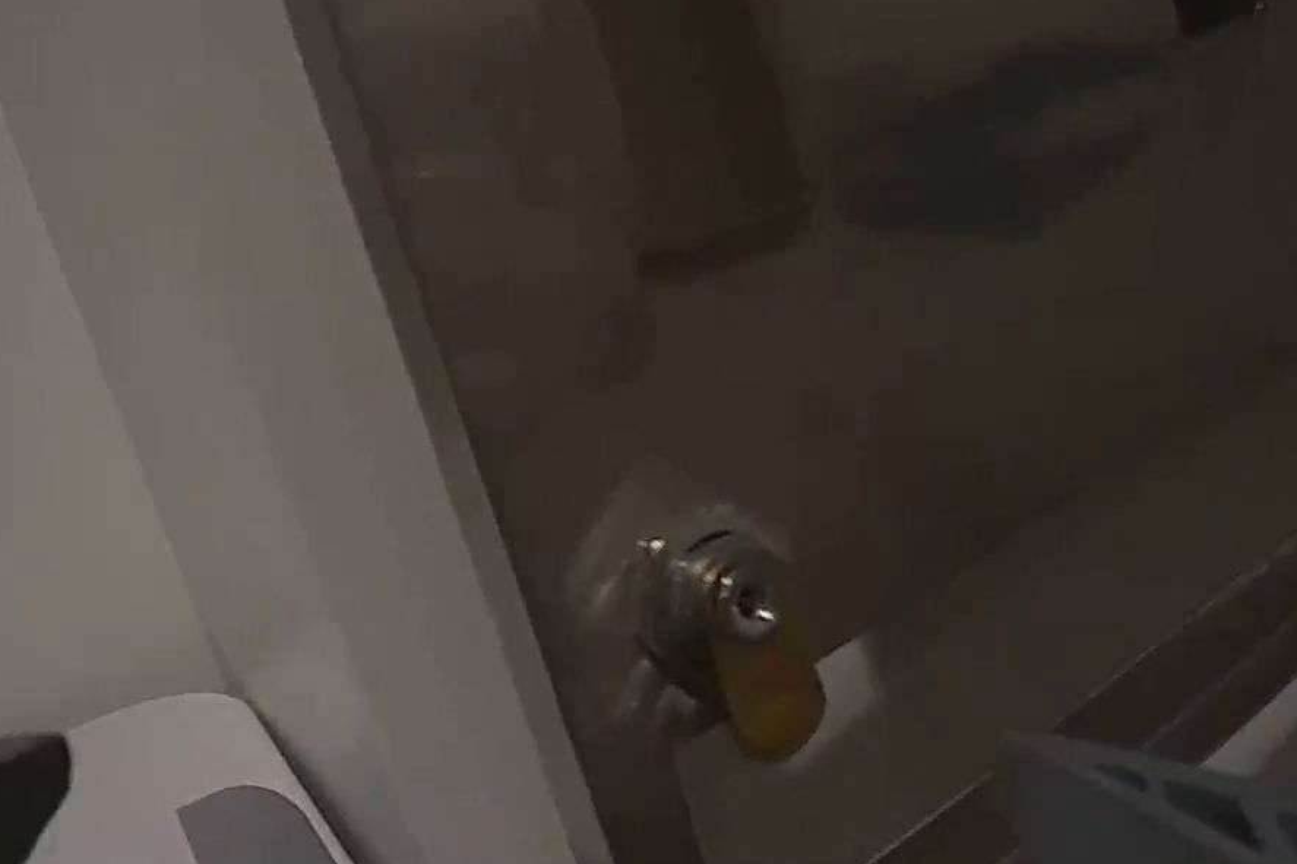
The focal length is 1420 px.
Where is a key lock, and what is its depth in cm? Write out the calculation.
Position in the image: (715, 592)
Edges: (694, 534), (761, 761)
Apparent size = sqrt((761 - 694)^2 + (761 - 534)^2) = 237 px
Actual size ≈ 3.3 cm
Depth = focal length * actual size / apparent size = 1420 * 3.3 / 237 = 19.8 cm
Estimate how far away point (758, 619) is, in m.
0.194
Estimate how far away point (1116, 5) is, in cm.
24.4
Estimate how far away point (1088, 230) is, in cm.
24.1
